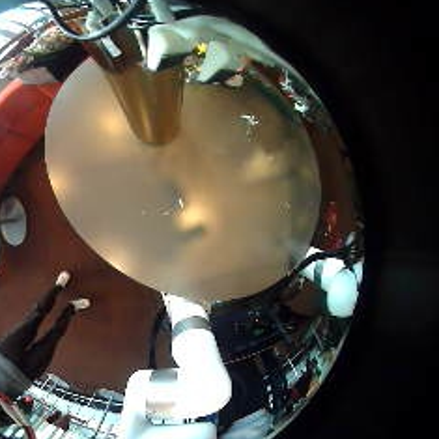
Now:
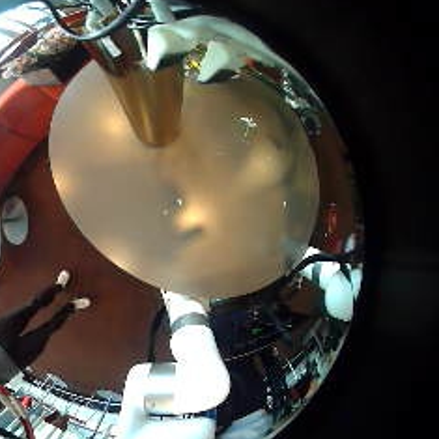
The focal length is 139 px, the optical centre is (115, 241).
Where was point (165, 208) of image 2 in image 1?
[165, 210]
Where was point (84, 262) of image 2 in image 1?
[84, 262]
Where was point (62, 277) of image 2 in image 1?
[62, 278]
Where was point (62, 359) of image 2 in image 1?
[63, 360]
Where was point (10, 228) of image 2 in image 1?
[8, 229]
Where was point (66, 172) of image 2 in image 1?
[63, 172]
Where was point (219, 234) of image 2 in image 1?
[220, 234]
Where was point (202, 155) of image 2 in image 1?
[203, 154]
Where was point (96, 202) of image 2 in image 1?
[94, 203]
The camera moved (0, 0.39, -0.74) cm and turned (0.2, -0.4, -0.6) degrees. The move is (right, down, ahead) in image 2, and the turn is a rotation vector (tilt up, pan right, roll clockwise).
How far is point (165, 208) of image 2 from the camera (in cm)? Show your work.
Match in image 1: (165, 210)
Lens distortion: small
Corrected for the turn = (165, 210) rotated by (-0.2, 0.4, 0.6) degrees = (166, 211)
Disparity in y = 211 - 208 = 3 px, too small to triangulate
Depth by eye ≈ 29.4 cm
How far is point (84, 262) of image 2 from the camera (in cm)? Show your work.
Match in image 1: (84, 262)
Lens distortion: small
Corrected for the turn = (84, 262) rotated by (-0.2, 0.4, 0.6) degrees = (85, 262)
Disparity in x = 85 - 84 = 1 px, too small to triangulate
Depth by eye ≈ 135.5 cm
